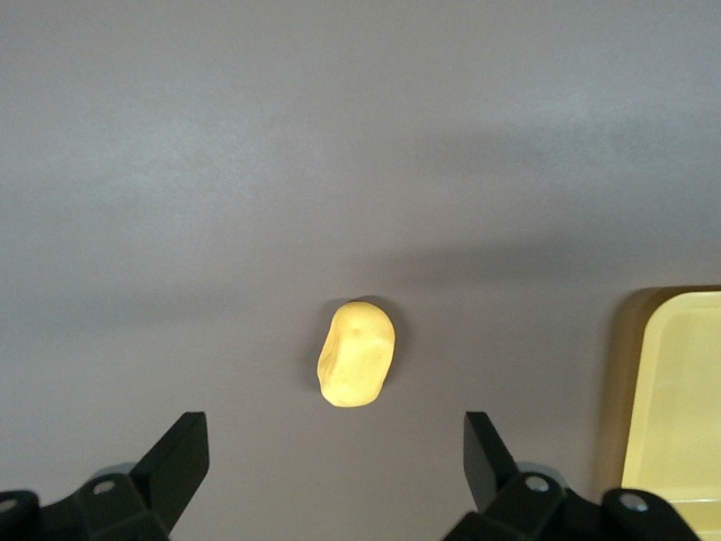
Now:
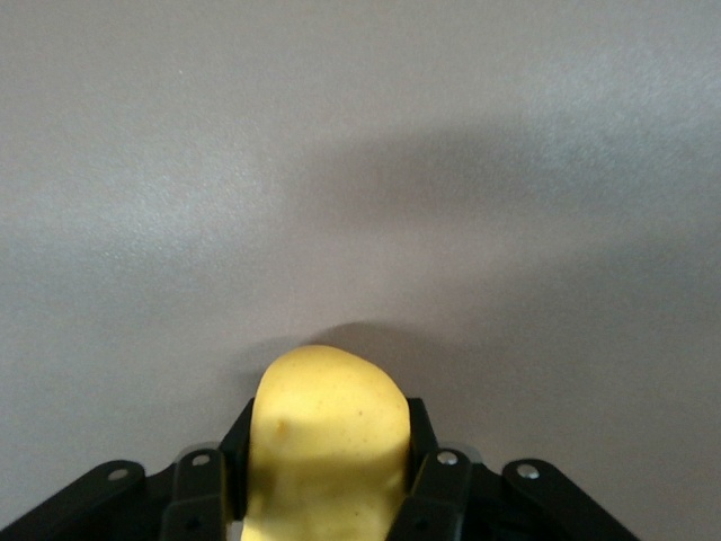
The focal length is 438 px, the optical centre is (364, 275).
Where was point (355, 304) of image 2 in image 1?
[386, 293]
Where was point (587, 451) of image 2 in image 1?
[472, 361]
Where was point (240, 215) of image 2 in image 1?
[344, 252]
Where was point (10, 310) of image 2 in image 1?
[238, 280]
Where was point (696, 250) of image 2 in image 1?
[521, 286]
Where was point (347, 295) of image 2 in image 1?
[383, 289]
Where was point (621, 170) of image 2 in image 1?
[496, 252]
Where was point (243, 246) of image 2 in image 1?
[343, 264]
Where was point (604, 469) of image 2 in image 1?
[478, 369]
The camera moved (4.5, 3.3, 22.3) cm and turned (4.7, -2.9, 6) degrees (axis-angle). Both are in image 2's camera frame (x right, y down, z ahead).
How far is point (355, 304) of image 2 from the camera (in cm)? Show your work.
Same point in image 1: (386, 293)
Lens distortion: small
Without the rotation = (386, 293) rotated by (-4.7, 2.9, -6) degrees = (412, 326)
Disparity in x = 412 - 355 = 57 px
Pixels from centre = 412 - 364 = 48 px
Depth = (focal length * move right - pixels from centre * move ahead) / disparity = (438 * 4.5 - 48 * 22.3) / 57 = (1971 - 1070.4) / 57 = 900.6 / 57 = 15.8 cm
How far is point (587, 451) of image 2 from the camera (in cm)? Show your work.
Same point in image 1: (472, 361)
Lens distortion: small
Without the rotation = (472, 361) rotated by (-4.7, 2.9, -6) degrees = (509, 387)
Disparity in x = 509 - 587 = -78 px
Pixels from centre = 509 - 364 = 145 px
Depth = (focal length * move right - pixels from centre * move ahead) / disparity = (438 * 4.5 - 145 * 22.3) / (-78) = (1971 - 3233.5) / (-78) = -1262.5 / (-78) = 16.2 cm
